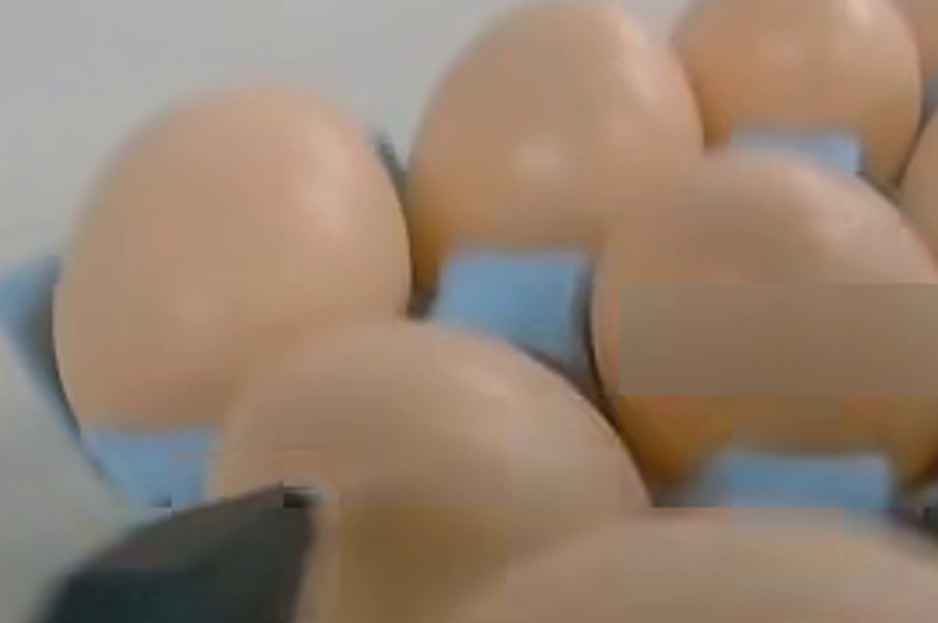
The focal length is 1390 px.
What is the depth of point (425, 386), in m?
0.123
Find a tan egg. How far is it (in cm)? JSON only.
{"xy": [243, 232], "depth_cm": 15.0}
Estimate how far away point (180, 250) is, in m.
0.148
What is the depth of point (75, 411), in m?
0.155
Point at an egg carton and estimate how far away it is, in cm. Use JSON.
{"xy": [523, 295], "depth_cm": 15.5}
